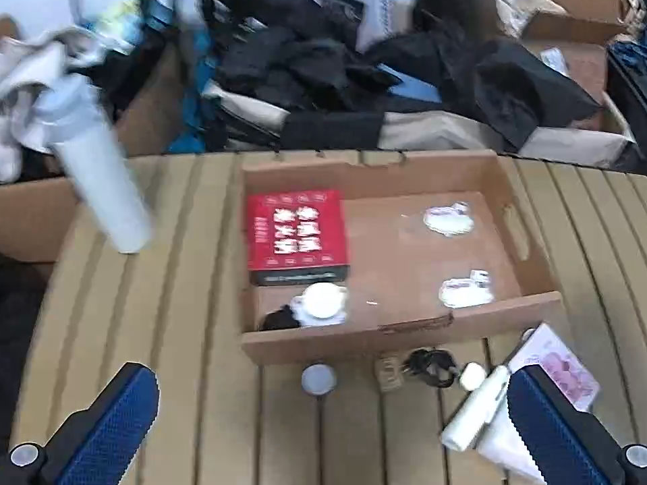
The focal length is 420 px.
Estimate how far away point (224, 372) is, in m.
0.40
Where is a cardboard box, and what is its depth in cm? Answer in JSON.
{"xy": [399, 264], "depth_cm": 46.7}
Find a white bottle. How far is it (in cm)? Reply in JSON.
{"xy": [81, 135], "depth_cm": 32.9}
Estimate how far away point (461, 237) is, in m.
0.49
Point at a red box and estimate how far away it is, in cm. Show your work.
Position in the image: (298, 242)
Opposite edges: (248, 241), (345, 234)
Size in pixels = sqrt((345 - 248)^2 + (241 - 234)^2) = 97 px
True size ≈ 10.4 cm
Depth = focal length * true size / size in pixels = 420 * 10.4 / 97 = 45.0 cm
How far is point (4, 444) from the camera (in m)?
0.49
